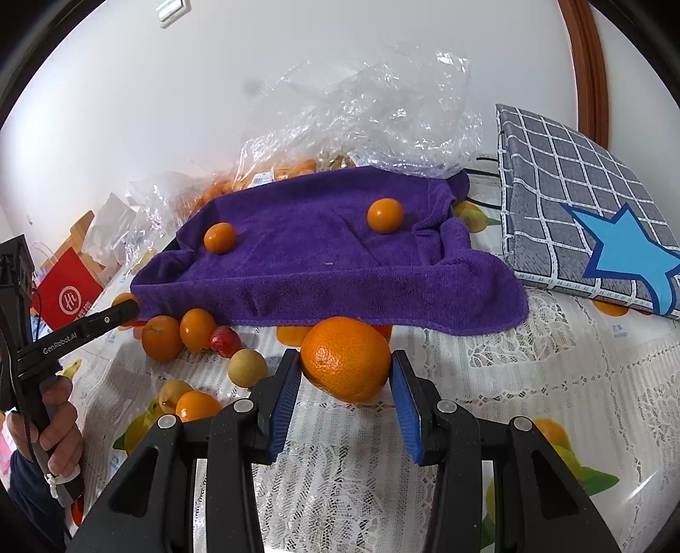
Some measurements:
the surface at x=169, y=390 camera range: 5 in
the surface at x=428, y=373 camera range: 5 in
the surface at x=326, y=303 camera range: 7 in
